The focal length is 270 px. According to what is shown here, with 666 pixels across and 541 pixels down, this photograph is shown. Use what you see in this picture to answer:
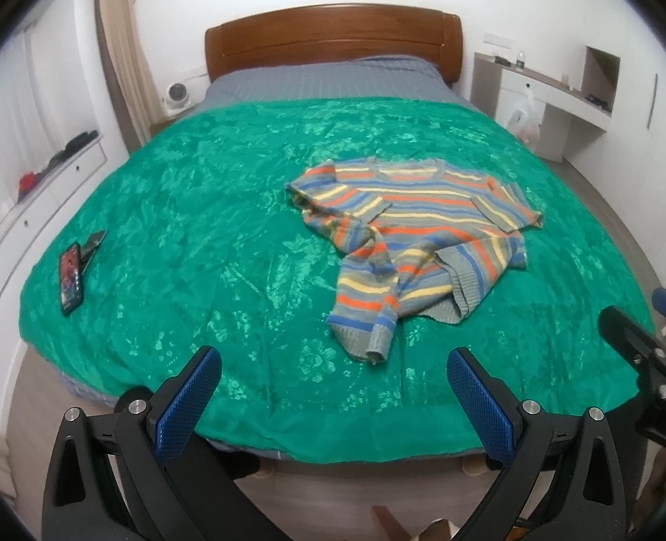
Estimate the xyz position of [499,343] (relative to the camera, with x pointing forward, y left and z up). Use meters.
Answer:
(0.254, -0.187, -0.082)

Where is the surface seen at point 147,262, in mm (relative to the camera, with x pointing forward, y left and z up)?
(369, 305, 13)

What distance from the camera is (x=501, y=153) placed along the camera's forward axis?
569 mm

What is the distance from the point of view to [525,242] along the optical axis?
1.174 ft

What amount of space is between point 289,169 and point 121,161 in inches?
79.34

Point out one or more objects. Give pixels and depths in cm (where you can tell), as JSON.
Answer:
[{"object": "phone", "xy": [71, 278]}, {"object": "white desk", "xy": [551, 90]}, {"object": "small striped sweater", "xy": [419, 230], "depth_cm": 34.2}, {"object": "green bedspread", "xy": [205, 243], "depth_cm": 38.9}]

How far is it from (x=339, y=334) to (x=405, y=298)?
0.077 metres

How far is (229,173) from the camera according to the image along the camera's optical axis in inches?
21.24

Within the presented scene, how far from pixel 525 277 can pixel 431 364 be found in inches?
7.43

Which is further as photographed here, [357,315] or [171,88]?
[171,88]

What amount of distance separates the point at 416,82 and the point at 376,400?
148.4 centimetres

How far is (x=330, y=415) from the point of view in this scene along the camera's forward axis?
241mm

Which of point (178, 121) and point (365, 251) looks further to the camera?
point (178, 121)

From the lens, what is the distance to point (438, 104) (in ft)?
2.894

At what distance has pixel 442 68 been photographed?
127.9 cm

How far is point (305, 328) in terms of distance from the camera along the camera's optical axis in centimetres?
29.3

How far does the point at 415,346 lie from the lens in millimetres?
263

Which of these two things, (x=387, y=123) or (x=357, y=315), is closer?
(x=357, y=315)
